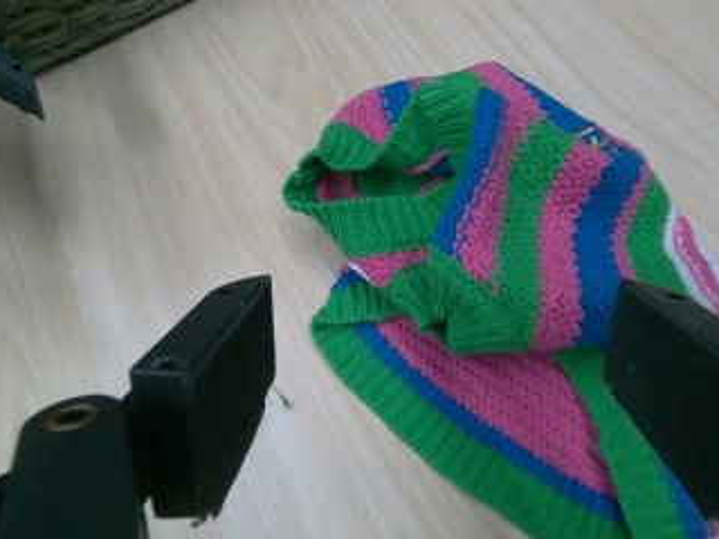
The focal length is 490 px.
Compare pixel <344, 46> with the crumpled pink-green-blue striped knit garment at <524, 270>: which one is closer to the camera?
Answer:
The crumpled pink-green-blue striped knit garment at <524, 270>.
